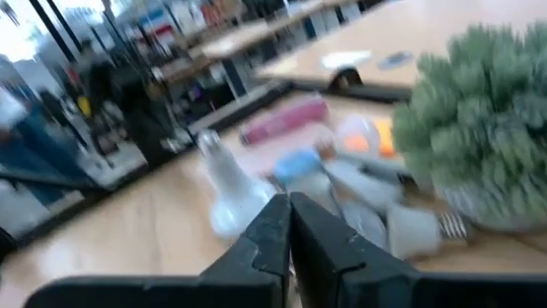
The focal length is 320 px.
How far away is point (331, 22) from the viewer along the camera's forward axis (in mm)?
3759

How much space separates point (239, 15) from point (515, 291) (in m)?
4.453

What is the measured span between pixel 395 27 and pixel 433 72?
82.5 centimetres

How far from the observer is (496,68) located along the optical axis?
0.202 m

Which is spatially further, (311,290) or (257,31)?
(257,31)

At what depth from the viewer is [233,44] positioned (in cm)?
219.7

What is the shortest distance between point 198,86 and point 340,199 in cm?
244.6

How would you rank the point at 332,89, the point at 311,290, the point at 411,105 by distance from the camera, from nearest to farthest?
the point at 311,290, the point at 411,105, the point at 332,89

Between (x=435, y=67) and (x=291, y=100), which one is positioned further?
(x=291, y=100)

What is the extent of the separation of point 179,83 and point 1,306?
1755 mm

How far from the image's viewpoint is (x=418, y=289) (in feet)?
0.120

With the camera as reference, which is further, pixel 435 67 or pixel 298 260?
pixel 435 67

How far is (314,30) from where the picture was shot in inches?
137.14

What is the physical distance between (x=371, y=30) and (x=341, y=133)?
79.6cm

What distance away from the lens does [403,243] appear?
0.264 m

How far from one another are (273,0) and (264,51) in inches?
85.22

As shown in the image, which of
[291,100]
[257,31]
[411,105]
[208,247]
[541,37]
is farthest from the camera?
[257,31]

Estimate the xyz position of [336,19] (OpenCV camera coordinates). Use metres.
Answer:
(0.732, -1.579, 3.779)

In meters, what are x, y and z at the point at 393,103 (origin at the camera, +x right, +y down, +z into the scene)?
(0.188, -0.080, 0.510)

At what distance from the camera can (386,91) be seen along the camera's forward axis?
1.747 feet

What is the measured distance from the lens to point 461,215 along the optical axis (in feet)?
0.875

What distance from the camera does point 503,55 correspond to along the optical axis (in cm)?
20.3

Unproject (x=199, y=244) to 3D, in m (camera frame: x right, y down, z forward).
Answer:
(-0.093, 0.113, 0.399)
